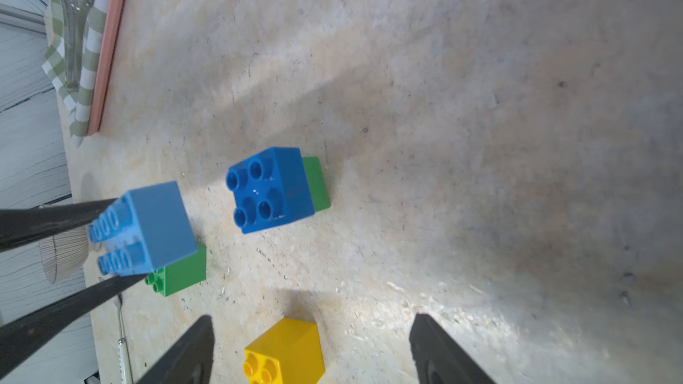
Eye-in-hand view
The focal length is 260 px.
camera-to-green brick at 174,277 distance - 228 mm
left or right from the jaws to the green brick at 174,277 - left
